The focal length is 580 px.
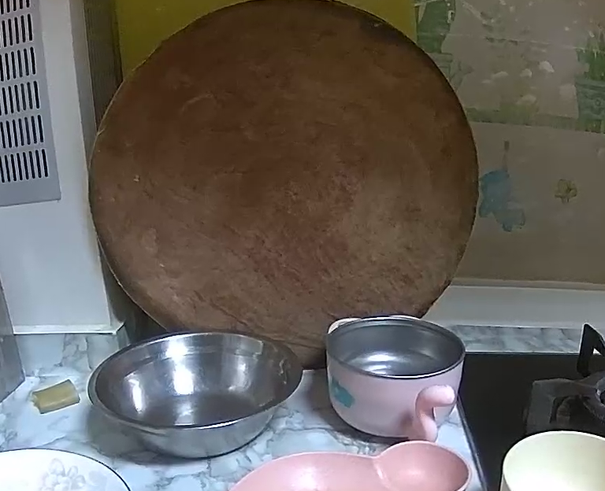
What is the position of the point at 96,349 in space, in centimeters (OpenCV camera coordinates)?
(-22.5, 11.1, 60.9)

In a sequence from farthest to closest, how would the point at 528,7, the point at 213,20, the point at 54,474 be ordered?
the point at 528,7 → the point at 213,20 → the point at 54,474

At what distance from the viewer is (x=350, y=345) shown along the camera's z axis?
551 mm

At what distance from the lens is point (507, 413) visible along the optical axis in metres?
0.518

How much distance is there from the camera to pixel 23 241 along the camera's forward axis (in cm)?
58.9

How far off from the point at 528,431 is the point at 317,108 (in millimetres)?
342

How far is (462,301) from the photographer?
727 millimetres

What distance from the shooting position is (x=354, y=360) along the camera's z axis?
553mm

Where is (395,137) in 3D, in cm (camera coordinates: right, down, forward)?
(8.9, -10.6, 55.5)

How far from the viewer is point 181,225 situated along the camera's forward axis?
1.867ft

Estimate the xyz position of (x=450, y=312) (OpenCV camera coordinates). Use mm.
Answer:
(189, 80, 730)

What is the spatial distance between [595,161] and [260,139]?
0.429m

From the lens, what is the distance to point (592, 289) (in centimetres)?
71.2

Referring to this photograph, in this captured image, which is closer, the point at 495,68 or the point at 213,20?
the point at 213,20

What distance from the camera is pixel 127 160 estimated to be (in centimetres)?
54.5

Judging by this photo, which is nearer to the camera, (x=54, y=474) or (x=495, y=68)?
(x=54, y=474)

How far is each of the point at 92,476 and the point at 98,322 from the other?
244 millimetres

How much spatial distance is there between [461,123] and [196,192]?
26.5cm

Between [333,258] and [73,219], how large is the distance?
271mm

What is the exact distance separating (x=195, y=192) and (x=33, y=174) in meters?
0.179

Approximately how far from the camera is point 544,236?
2.314 ft

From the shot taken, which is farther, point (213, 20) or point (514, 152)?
point (514, 152)

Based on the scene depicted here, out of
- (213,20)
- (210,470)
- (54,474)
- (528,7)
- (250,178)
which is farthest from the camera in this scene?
(528,7)
